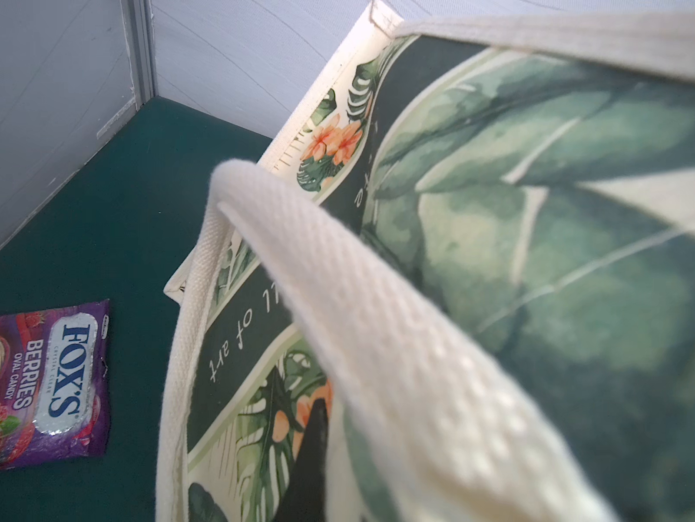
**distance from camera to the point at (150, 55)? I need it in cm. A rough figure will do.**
Estimated at 49 centimeters.

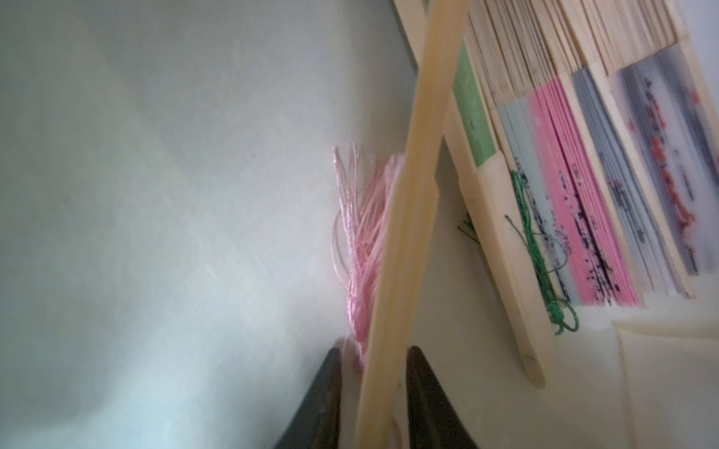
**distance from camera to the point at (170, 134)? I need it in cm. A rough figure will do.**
Estimated at 8 centimeters.

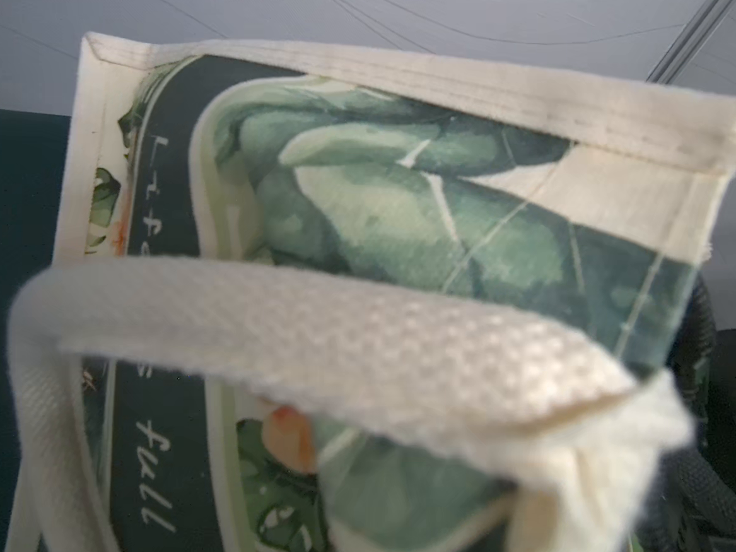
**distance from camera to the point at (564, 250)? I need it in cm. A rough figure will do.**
Estimated at 6 centimeters.

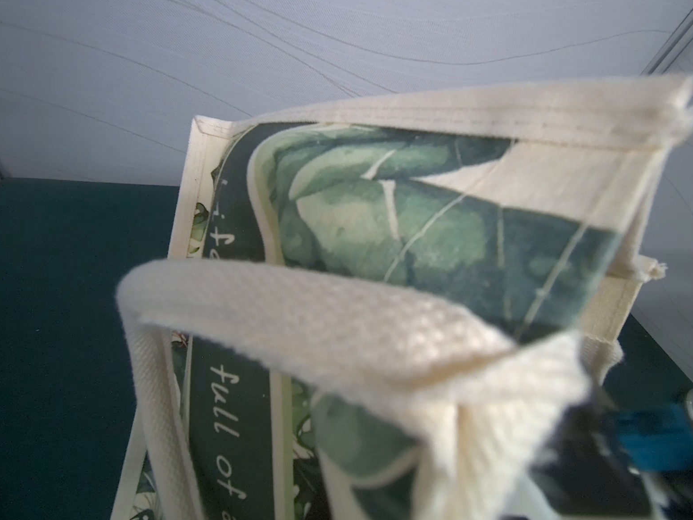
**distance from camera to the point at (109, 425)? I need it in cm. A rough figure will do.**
Estimated at 32 centimeters.

